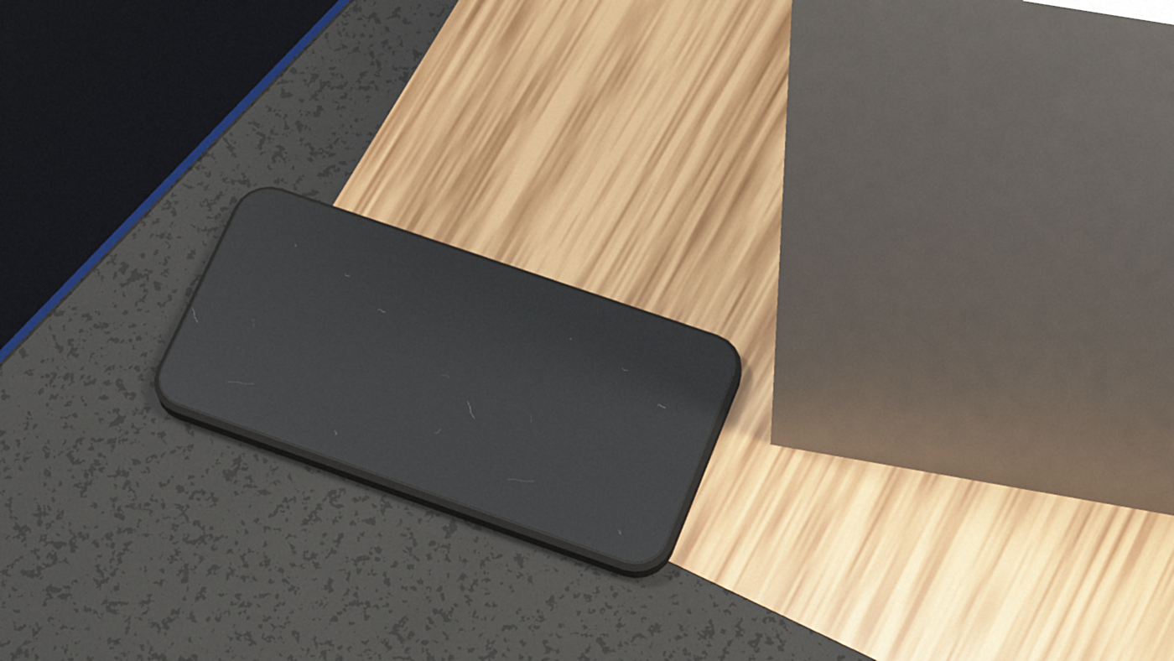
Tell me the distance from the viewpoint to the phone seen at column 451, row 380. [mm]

833

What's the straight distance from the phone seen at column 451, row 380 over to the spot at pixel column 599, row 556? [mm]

64

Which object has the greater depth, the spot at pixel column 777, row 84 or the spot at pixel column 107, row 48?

spot at pixel column 107, row 48

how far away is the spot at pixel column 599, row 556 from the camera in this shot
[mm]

811

